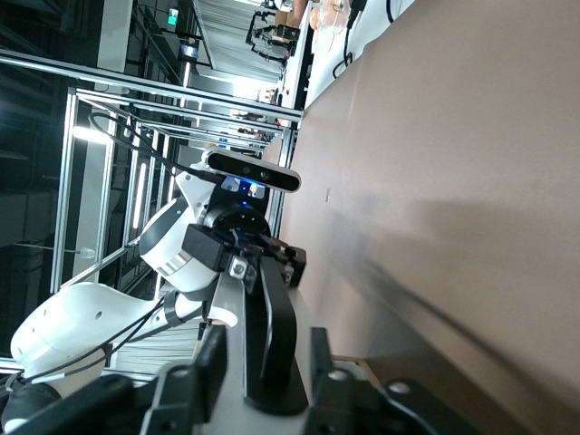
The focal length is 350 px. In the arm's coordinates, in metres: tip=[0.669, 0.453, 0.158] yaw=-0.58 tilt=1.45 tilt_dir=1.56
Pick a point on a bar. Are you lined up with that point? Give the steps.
Bar: at (272, 316)
Where the gripper would land if lowered vertically: (274, 347)
Gap right in the image ≈ 0.007 m
Gap up in the image ≈ 0.012 m
Image right, in the arm's axes = (cos(yaw), sin(yaw)) = (cos(-0.58), sin(-0.58)) = (0.836, -0.548)
Image up, in the arm's axes = (-sin(yaw), cos(yaw)) = (0.548, 0.836)
Move = gap right * image right + gap up * image up = 0.007 * (0.836, -0.548) + 0.012 * (0.548, 0.836) = (0.012, 0.006) m
New position = tip + move = (0.669, 0.453) + (0.012, 0.006) = (0.681, 0.459) m
Length of the move = sqrt(0.012^2 + 0.006^2) = 0.013 m
Lined up (within 0.02 m)? 0.013 < 0.02, so yes
